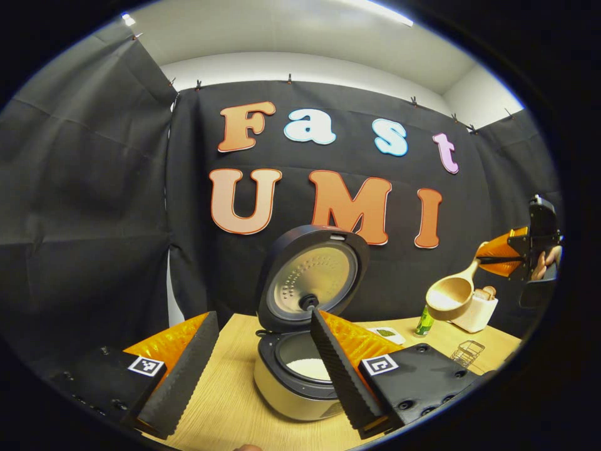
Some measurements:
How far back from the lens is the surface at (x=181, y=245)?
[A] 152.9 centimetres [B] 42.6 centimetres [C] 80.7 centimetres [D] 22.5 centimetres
C
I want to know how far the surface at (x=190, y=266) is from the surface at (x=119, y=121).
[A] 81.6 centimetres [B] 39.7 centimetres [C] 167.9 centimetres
A
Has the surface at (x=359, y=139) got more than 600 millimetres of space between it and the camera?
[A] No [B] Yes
B
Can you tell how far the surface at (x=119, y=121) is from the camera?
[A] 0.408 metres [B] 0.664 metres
A
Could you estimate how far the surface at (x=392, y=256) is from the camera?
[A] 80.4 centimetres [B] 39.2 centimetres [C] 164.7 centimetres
A
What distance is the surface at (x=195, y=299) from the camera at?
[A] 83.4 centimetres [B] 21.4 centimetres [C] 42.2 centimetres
A
